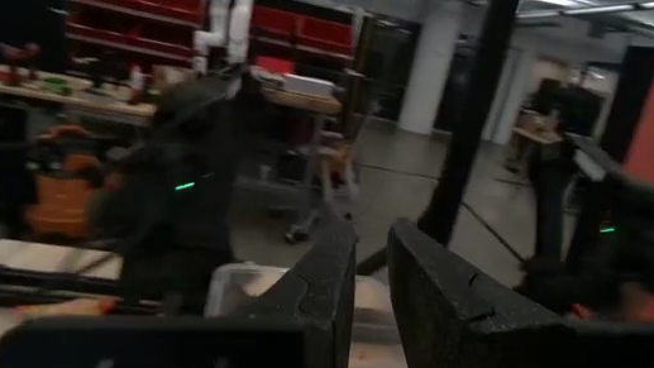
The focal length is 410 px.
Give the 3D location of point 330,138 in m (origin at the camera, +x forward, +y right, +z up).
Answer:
(2.984, 0.029, 0.334)

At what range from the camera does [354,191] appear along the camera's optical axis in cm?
294.6

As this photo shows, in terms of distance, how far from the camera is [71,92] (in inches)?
102.84

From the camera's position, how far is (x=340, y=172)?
2.83 meters

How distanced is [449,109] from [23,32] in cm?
475.5

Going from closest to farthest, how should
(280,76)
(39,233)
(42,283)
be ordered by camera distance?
1. (42,283)
2. (39,233)
3. (280,76)

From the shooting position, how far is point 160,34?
3636 millimetres

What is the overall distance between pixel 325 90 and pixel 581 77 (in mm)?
4135

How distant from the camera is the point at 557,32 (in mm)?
5078

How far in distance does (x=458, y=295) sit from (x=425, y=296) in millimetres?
11

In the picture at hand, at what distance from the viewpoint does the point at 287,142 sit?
2897 millimetres

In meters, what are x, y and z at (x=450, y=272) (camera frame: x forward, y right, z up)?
(0.074, 0.022, -0.016)

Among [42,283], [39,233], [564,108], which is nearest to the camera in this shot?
[42,283]

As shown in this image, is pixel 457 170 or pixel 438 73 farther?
pixel 438 73

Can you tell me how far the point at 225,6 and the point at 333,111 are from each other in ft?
2.87

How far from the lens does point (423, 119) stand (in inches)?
215.73

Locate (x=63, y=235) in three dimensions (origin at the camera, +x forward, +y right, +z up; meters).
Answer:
(2.183, -1.378, -0.270)

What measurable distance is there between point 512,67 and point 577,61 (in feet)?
2.72

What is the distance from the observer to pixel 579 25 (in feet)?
16.52

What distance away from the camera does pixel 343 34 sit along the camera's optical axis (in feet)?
11.90

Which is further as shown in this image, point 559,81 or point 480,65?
point 559,81

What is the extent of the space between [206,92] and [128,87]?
2.88 meters

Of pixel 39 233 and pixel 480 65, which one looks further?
pixel 39 233
